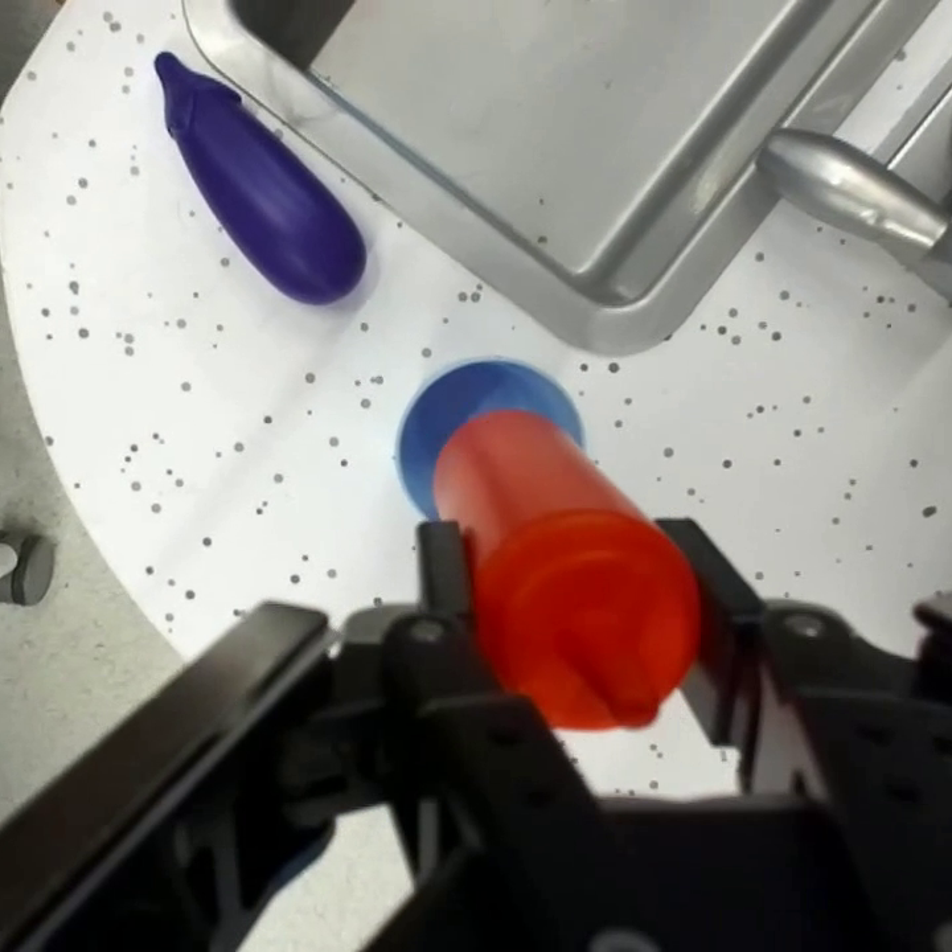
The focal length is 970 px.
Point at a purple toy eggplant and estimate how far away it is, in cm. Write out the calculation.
Location: (278, 209)
Opposite edges: (164, 95), (351, 290)
Size in pixels = √((351 - 164)² + (290 - 95)²) = 270 px
Physical size ≈ 7.6 cm
Distance from the camera = focal length · physical size / size in pixels = 970 · 7.6 / 270 = 27.3 cm
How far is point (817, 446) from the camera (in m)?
0.310
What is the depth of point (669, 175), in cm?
35.2
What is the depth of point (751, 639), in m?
0.131
